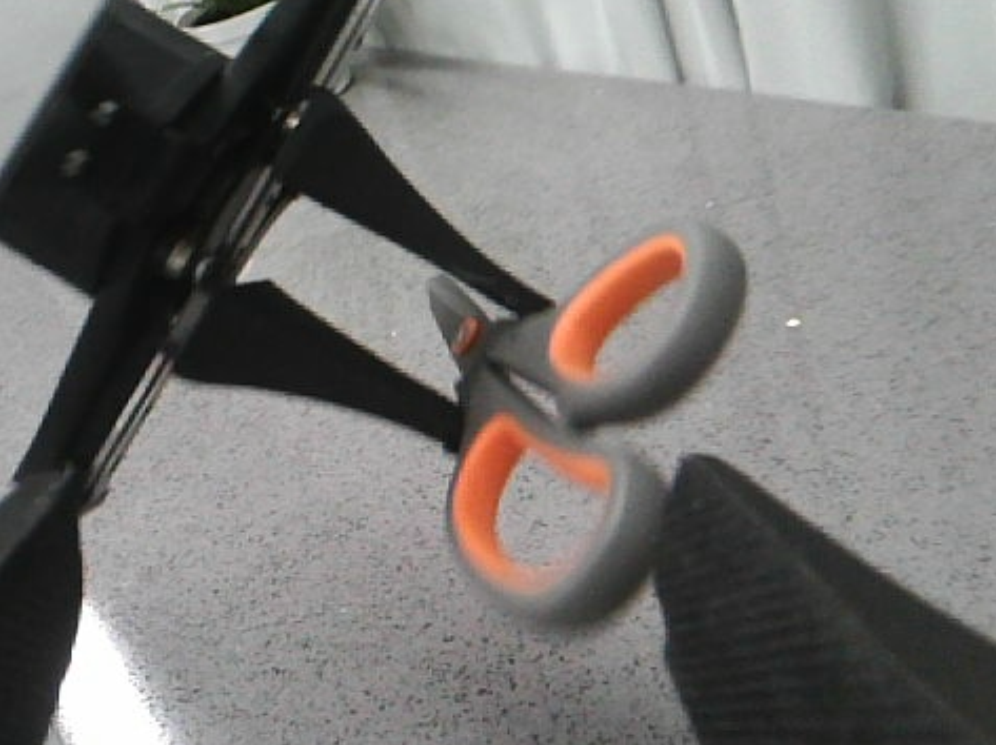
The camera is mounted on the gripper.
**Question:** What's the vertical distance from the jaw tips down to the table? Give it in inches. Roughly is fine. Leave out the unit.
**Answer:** 11

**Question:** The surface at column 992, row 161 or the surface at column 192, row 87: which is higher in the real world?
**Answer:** surface at column 192, row 87

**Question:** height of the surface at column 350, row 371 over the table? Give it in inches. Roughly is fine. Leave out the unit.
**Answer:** 8

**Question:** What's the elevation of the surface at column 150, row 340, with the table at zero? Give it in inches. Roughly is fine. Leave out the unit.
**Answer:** 9

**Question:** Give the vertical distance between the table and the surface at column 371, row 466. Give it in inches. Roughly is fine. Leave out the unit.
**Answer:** 0

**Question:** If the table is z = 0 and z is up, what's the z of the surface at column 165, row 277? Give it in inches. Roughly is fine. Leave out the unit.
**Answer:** 10

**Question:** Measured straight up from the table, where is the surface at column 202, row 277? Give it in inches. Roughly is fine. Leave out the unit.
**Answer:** 10

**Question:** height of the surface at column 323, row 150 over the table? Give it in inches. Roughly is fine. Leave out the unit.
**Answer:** 10

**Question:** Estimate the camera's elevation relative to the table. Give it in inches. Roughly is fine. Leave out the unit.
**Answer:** 14

